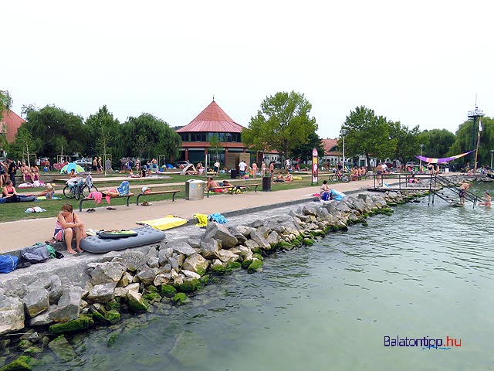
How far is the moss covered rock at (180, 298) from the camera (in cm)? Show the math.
Edge pixels: (171, 299), (189, 299)
Physical size ≈ 36.5 cm
Apparent size = 189 − 171 = 18 px
Focal length ≈ 370 px
Depth = focal length × physical size ÷ apparent size = 370 × 36.5 ÷ 18 = 750.3 cm
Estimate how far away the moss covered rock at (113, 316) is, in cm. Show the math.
Edge pixels: (104, 316), (121, 316)
Physical size ≈ 28.9 cm
Apparent size = 121 − 104 = 17 px
Depth = focal length × physical size ÷ apparent size = 370 × 28.9 ÷ 17 = 629.0 cm
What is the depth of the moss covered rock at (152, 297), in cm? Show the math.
Edge pixels: (143, 296), (161, 296)
Physical size ≈ 35.7 cm
Apparent size = 161 − 143 = 18 px
Depth = focal length × physical size ÷ apparent size = 370 × 35.7 ÷ 18 = 733.8 cm
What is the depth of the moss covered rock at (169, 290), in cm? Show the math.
Edge pixels: (160, 291), (176, 291)
Physical size ≈ 32.8 cm
Apparent size = 176 − 160 = 16 px
Depth = focal length × physical size ÷ apparent size = 370 × 32.8 ÷ 16 = 758.5 cm
